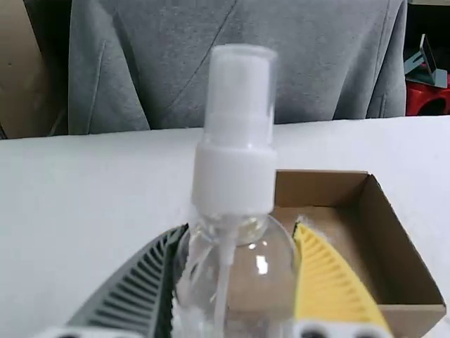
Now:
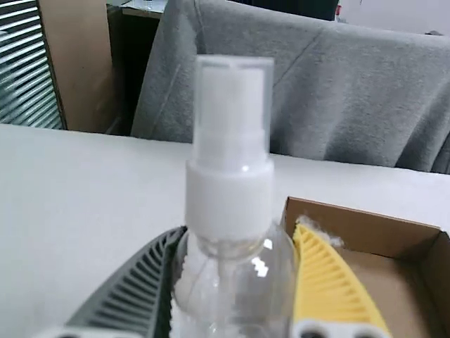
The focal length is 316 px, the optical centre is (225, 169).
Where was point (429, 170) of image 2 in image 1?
[364, 116]
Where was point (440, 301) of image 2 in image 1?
[378, 239]
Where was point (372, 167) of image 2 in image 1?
[311, 124]
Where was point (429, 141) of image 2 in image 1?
[360, 91]
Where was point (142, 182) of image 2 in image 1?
[85, 181]
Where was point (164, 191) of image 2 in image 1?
[110, 185]
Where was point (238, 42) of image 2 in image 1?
[157, 20]
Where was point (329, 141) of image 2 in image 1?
hidden
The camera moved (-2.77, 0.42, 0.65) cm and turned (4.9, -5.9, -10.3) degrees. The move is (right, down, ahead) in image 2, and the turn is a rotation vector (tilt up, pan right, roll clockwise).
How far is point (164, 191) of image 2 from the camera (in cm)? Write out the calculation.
Same point in image 1: (110, 185)
Lens distortion: small
With the camera's turn undone = (110, 185) rotated by (-4.9, 5.9, 10.3) degrees = (142, 194)
Shift in x = 142 − 164 = -22 px
Pixels from centre = 142 − 225 = -83 px
Depth = (focal length × move right − pixels from centre × move ahead) ÷ shift = (316 × (-2.77) − (-83) × 0.65) ÷ (-22) = (-875.32 − (-53.95)) ÷ (-22) = -821.37 ÷ (-22) = 37.3 cm
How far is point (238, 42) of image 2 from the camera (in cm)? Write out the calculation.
Same point in image 1: (157, 20)
Lens distortion: small
With the camera's turn undone = (157, 20) rotated by (-4.9, 5.9, 10.3) degrees = (216, 47)
Shift in x = 216 − 238 = -22 px
Pixels from centre = 216 − 225 = -9 px
Depth = (focal length × move right − pixels from centre × move ahead) ÷ shift = (316 × (-2.77) − (-9) × 0.65) ÷ (-22) = (-875.32 − (-5.85)) ÷ (-22) = -869.47 ÷ (-22) = 39.5 cm
